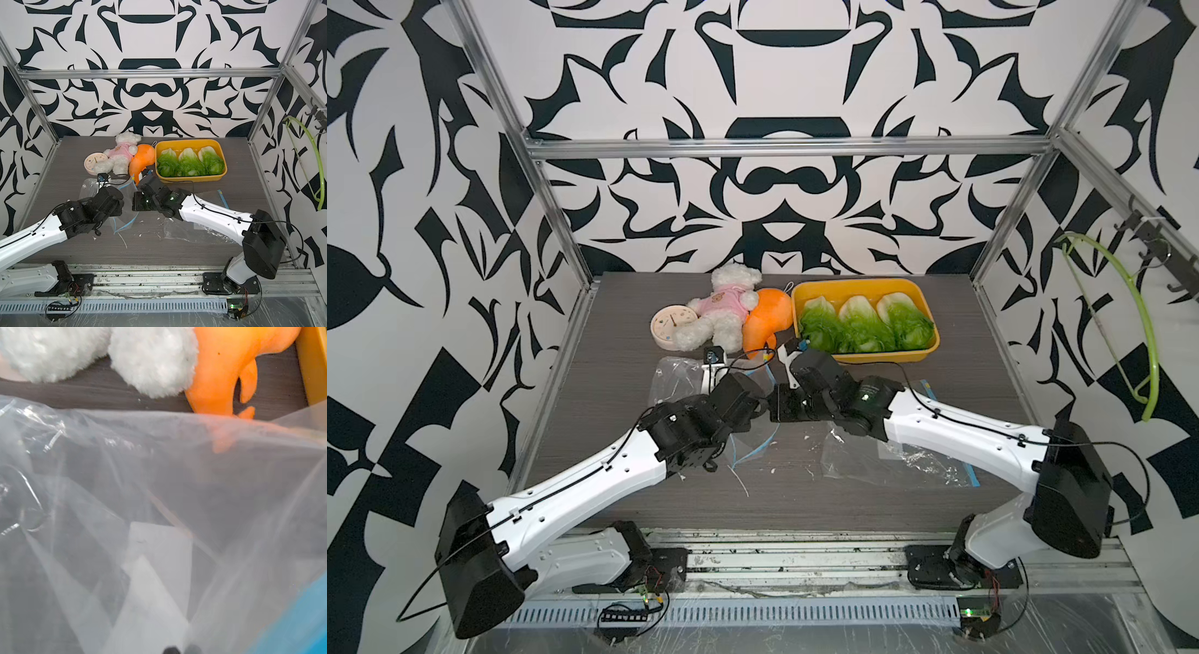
- The spot at pixel 238,366 and the spot at pixel 158,327: distance (m)?
- 0.114m
- Say the depth of the spot at pixel 238,366. Answer in m.
- 0.294m
- The spot at pixel 148,359 and the spot at pixel 274,337: how much farther off is the second one (m)?
- 0.098m
- Between the spot at pixel 319,373 and the spot at pixel 158,327, which is further from where the shot was taken?
- The spot at pixel 319,373
- Please give distance of the spot at pixel 148,359 from the spot at pixel 319,373. Answer in m.
- 0.187m
